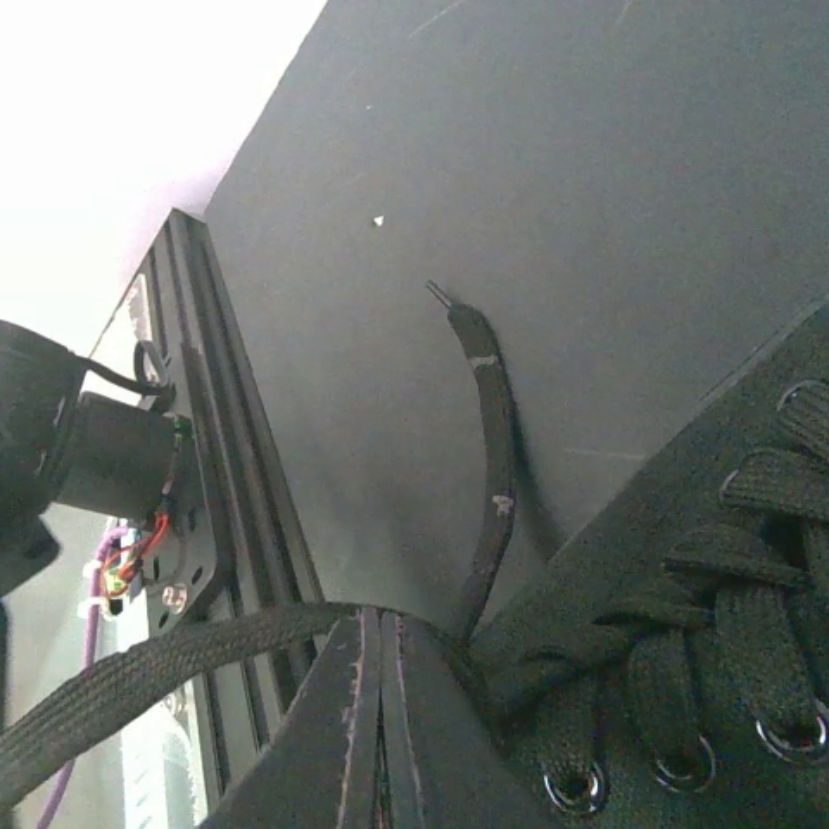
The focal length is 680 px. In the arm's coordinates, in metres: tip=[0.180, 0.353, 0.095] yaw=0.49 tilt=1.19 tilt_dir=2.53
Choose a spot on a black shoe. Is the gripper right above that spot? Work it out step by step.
Black shoe: pixel (707, 665)
Spot straight below the gripper: (506, 674)
Error right in the picture ≈ 0.030 m
Error up in the picture ≈ -0.001 m
Picture right, in the arm's axes = (cos(yaw), sin(yaw)) = (cos(0.49), sin(0.49)) = (0.882, 0.471)
Picture up, in the arm's axes = (-sin(yaw), cos(yaw)) = (-0.471, 0.882)
Move = error right × picture right + error up × picture up = 0.030 × (0.882, 0.471) + (-0.001) × (-0.471, 0.882) = (0.027, 0.013) m
Goal = tip + move = (0.180, 0.353) + (0.027, 0.013) = (0.207, 0.366) m
Length of the move = √(0.027² + 0.013²) = 0.030 m
Lined up (within 0.02 m)? 0.030 ≥ 0.02, so no
